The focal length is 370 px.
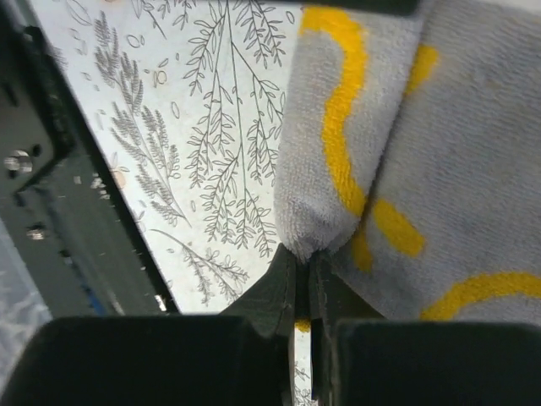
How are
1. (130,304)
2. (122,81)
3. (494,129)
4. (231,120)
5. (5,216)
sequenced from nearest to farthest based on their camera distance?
(494,129)
(231,120)
(122,81)
(130,304)
(5,216)

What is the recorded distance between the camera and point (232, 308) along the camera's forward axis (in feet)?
0.27

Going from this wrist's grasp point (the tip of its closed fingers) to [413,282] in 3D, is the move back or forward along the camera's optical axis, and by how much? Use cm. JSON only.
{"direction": "back", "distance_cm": 2.0}

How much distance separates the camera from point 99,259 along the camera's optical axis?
24.0 centimetres

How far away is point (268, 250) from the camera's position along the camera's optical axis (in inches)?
6.85

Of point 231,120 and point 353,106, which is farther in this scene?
point 231,120

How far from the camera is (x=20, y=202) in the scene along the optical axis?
0.862 feet

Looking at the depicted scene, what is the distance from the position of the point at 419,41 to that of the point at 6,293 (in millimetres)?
353

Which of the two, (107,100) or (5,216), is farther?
(5,216)

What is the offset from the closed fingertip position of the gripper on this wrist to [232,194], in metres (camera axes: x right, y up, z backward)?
(-0.031, 0.023, -0.028)

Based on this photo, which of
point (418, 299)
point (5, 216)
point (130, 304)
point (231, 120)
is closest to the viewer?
point (418, 299)

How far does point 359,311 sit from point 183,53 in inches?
5.57

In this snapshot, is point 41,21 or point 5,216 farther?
point 5,216

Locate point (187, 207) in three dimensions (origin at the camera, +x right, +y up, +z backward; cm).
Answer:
(-4.2, -0.2, -19.3)

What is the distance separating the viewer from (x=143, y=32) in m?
0.18

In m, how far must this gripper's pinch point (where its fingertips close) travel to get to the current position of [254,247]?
0.04

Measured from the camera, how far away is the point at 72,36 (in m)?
0.20

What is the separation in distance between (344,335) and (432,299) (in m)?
0.11

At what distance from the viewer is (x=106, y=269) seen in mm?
240

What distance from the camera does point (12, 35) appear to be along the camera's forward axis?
0.739 feet

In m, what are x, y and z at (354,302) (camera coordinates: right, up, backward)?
(0.020, -0.024, -0.085)

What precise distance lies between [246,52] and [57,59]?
0.414 feet

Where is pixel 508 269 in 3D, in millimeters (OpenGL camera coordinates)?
(76, -21, -110)

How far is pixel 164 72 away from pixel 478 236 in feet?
0.50

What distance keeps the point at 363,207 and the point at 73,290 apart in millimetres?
219

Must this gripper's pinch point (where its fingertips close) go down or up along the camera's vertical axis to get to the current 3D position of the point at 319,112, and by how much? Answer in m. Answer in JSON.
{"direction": "up", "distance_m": 0.048}

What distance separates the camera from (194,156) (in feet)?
0.60
